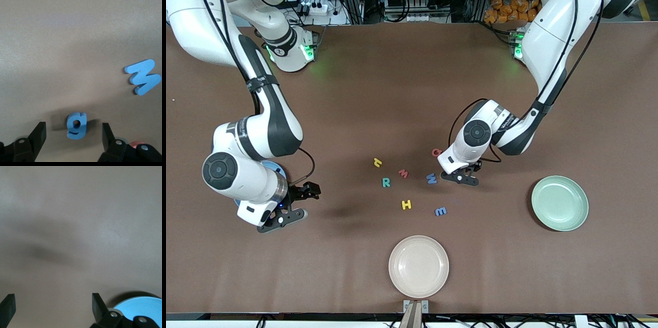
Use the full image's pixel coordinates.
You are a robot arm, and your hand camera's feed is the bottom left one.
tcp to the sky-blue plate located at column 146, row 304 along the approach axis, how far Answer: Roughly 0.138 meters ahead of the tips.
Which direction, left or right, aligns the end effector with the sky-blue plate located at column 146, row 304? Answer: Right!
